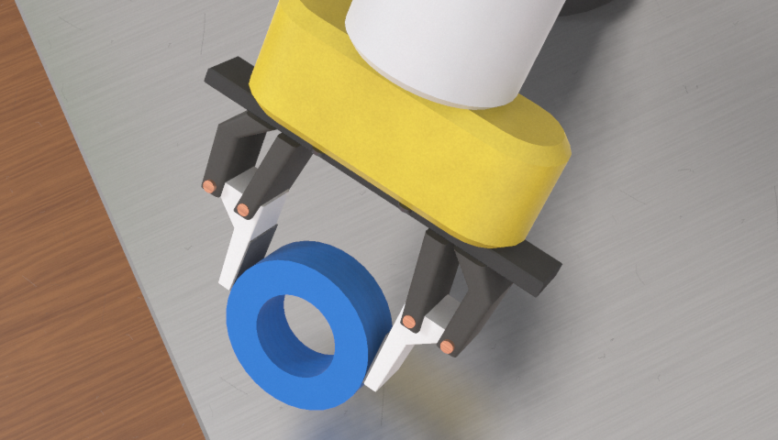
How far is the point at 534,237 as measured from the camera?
611 millimetres

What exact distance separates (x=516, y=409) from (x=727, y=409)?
3.86 inches

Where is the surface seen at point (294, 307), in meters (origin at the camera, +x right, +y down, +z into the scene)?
(-0.046, 0.042, 0.600)

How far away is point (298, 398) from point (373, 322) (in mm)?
43

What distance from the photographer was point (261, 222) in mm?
432

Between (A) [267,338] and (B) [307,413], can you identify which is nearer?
(A) [267,338]

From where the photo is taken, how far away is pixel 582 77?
2.102ft

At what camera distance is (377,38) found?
0.360m

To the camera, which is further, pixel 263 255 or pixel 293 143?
pixel 263 255

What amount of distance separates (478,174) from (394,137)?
29 mm

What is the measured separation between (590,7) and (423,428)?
236 millimetres

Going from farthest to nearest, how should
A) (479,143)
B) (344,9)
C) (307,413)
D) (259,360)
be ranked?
(307,413) → (259,360) → (344,9) → (479,143)

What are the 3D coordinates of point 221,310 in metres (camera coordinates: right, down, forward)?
(-0.081, 0.044, 0.600)

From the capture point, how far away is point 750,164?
24.52 inches

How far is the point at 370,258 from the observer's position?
60.9cm

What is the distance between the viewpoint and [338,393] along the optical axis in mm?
436

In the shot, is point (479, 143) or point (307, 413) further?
point (307, 413)

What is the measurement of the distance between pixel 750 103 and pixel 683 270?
9.9 cm

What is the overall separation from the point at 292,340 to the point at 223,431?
0.140 metres

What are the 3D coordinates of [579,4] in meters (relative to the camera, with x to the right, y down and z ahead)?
(0.098, -0.111, 0.640)

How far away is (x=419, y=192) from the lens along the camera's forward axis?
38.2 centimetres

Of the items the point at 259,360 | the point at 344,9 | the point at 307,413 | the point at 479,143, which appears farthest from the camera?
the point at 307,413

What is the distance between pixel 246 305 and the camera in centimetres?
44.2
